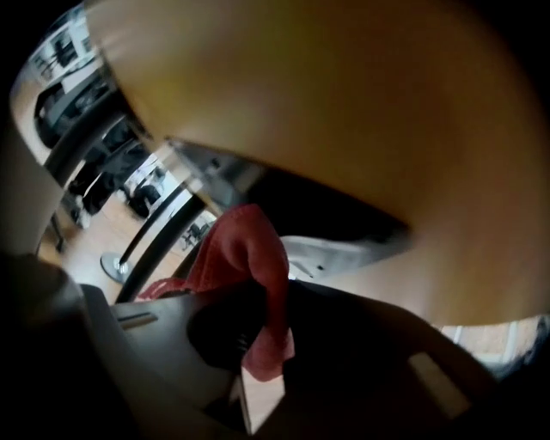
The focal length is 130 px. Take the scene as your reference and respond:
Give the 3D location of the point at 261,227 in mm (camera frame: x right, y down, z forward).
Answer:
(-13, 8, 104)

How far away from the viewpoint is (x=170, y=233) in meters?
0.387

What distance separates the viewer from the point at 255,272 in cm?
9.6

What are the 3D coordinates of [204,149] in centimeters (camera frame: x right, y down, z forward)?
(-5.6, -5.1, 8.5)

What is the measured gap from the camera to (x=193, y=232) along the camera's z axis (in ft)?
7.053

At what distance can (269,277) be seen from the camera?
0.309 ft

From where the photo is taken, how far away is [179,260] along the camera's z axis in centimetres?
148.8

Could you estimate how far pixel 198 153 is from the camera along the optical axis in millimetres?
98

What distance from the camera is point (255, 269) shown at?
0.097 metres

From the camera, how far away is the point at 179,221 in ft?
1.329

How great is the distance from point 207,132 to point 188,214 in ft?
1.503

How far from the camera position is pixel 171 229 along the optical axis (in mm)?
389

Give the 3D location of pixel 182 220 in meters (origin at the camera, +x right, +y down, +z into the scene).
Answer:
(-0.348, 0.013, 0.411)
